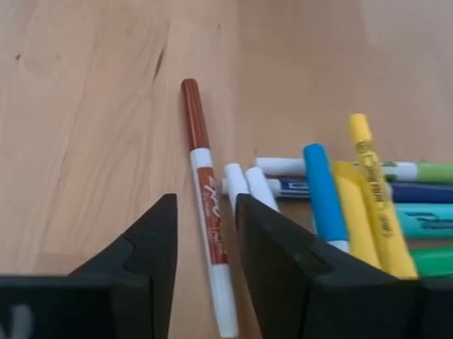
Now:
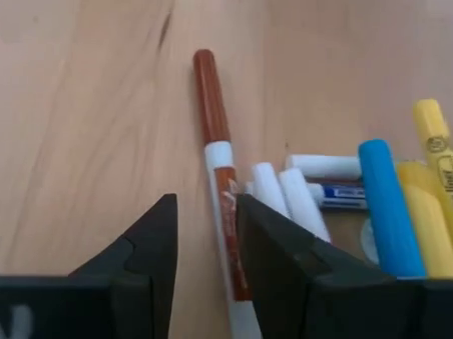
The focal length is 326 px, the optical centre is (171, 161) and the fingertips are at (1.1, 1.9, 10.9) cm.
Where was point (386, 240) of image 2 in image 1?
[322, 220]
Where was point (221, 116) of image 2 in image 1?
[203, 129]
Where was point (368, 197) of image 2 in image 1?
[310, 188]
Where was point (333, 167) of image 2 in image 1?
[287, 166]
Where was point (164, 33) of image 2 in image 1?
[159, 65]
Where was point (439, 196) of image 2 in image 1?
[361, 185]
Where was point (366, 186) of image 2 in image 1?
[308, 180]
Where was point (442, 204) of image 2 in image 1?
[363, 191]
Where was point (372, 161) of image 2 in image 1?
[311, 160]
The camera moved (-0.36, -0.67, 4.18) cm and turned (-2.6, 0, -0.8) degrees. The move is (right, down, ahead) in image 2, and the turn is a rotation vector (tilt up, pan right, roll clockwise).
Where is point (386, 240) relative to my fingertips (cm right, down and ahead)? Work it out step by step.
Match in image 1: (322, 220)
Lens distortion: small
Corrected for the turn = (322, 220) rotated by (2.6, 0, 0.8) degrees = (320, 207)
Parallax in x = 320 - 386 = -66 px
Pixels from centre = 320 - 171 = 149 px
Depth = (focal length × move right - pixels from centre × move ahead) / parallax = (326 × (-0.36) - 149 × 4.18) / (-66) = (-117.36 - 622.82) / (-66) = -740.18 / (-66) = 11.2 cm
Right of the camera = (x - centre x) × depth / focal length = (386 - 171) × 11.2 / 326 = 7.4 cm
Down from the camera = (y - centre y) × depth / focal length = (240 - 161) × 11.2 / 326 = 2.7 cm
From the fingertips = (right, down, depth) - fingertips = (7.4, 2.7, 11.2) - (1.1, 1.9, 10.9) = (6.3, 0.8, 0.3) cm
Between the fingers? no
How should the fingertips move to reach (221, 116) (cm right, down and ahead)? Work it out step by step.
Match in image 1: (203, 129)
Lens distortion: small, but the parallax is too slight for a reliable depth
Depth by eye ≈ 13.7 cm
Right of the camera = (x - centre x) × depth / focal length = (221 - 171) × 13.7 / 326 = 2.1 cm
Down from the camera = (y - centre y) × depth / focal length = (116 - 161) × 13.7 / 326 = -1.9 cm
From the fingertips = (right, down, depth) - fingertips = (2.1, -1.9, 13.7) - (1.1, 1.9, 10.9) = (1.0, -3.8, 2.8) cm
Between the fingers? no
